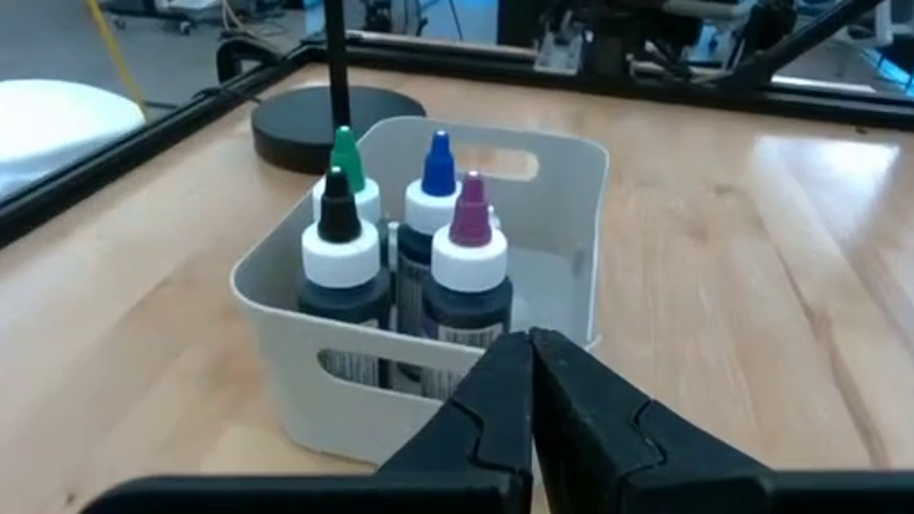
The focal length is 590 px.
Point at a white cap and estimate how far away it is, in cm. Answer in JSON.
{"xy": [343, 264], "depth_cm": 19.9}
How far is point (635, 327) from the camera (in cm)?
33.1
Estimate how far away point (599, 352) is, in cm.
31.1
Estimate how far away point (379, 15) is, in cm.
328.6
